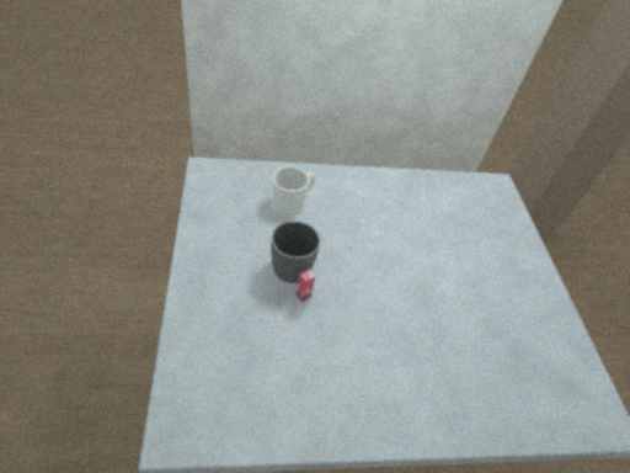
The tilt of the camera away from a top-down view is 42 deg.
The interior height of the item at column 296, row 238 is 8.0 centimetres.
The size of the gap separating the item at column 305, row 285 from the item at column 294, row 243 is 1.4 centimetres.
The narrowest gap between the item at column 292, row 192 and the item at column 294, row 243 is 8.4 centimetres.
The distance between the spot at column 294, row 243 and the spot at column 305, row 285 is 11.4 centimetres.
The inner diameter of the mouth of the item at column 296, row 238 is 7.8 centimetres.
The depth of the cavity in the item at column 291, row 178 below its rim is 6.7 centimetres.
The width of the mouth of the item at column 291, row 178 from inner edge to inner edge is 6.6 centimetres.
